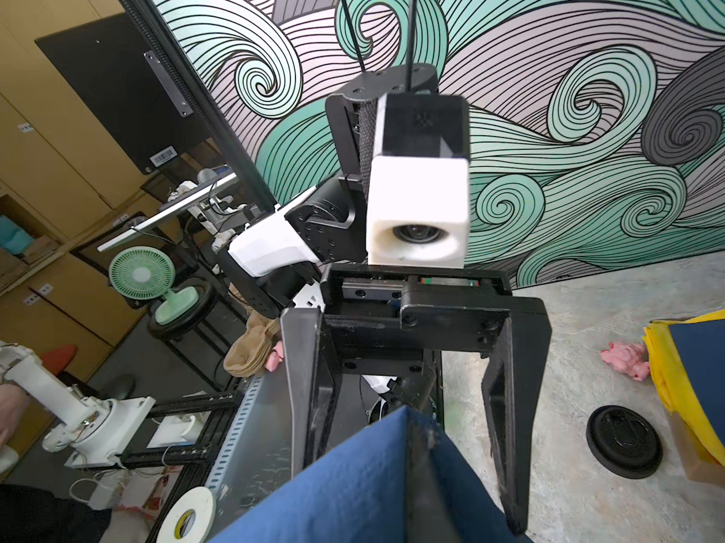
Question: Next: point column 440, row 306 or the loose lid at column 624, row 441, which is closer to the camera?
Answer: Looks like point column 440, row 306.

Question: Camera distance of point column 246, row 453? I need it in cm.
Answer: Maybe 68.5cm.

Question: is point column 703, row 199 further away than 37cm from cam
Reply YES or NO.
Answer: YES

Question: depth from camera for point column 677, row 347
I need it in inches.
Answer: It's 16.2in away.

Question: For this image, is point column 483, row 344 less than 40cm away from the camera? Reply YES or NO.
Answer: YES

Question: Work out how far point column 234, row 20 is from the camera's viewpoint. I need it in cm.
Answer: 50.7cm from the camera.

